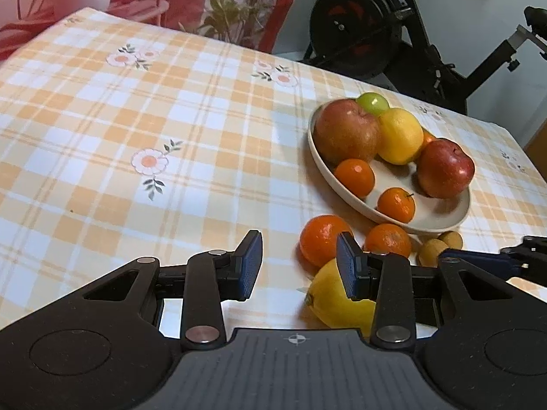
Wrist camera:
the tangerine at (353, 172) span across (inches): 1.4
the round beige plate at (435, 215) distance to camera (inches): 12.3
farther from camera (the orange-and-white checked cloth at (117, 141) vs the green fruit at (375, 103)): green fruit
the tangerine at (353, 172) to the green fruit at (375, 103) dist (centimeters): 12.2
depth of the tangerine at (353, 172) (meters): 0.267
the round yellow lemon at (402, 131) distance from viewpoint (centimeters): 31.5
